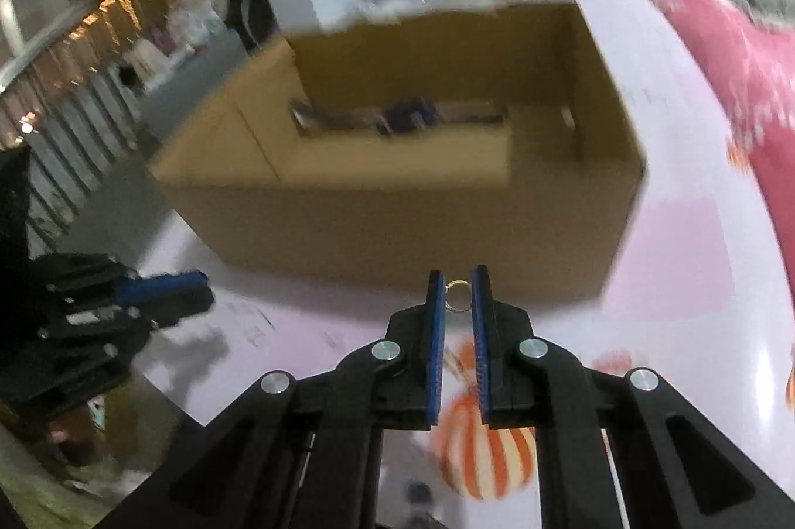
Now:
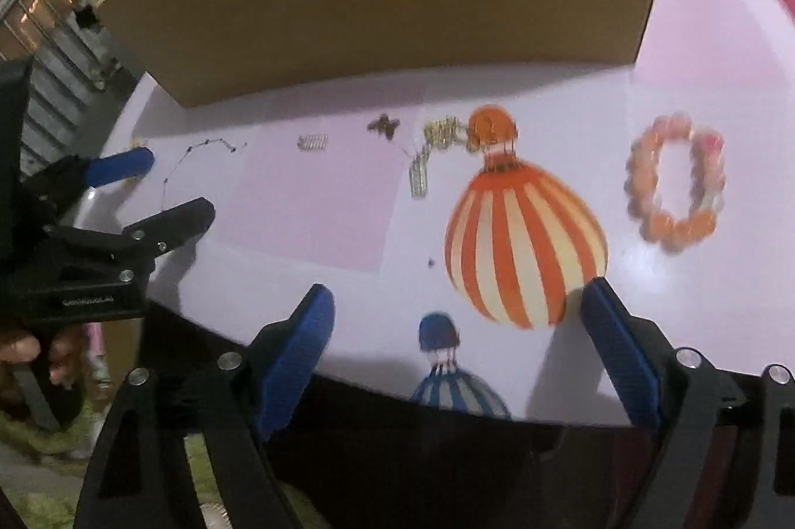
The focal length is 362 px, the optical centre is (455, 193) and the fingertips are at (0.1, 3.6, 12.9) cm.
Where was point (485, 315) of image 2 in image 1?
[451, 486]
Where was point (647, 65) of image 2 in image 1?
[616, 295]
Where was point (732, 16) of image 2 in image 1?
[704, 231]
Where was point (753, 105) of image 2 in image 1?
[698, 329]
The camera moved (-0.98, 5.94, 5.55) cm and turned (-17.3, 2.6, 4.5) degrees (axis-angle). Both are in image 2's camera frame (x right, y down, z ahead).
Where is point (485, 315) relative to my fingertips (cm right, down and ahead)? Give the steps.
In image 1: (451, 486)
Lens distortion: too large to triangulate
Depth by eye: about 12.1 cm
Right of the camera: about 1.0 cm
Down from the camera: about 4.3 cm
From the fingertips = (right, down, depth) - fingertips = (1.0, 4.3, 12.1) - (0.1, 3.6, 12.9) = (0.9, 0.7, -0.8) cm
Is that point where the fingertips would close? yes
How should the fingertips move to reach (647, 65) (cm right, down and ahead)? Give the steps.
In image 1: (616, 295)
Lens distortion: too large to triangulate
Depth by eye: about 15.4 cm
Right of the camera: about 9.6 cm
Down from the camera: about -6.4 cm
From the fingertips = (right, down, depth) - fingertips = (9.6, -6.4, 15.4) - (0.1, 3.6, 12.9) = (9.5, -10.0, 2.5) cm
Is that point where the fingertips would close? no
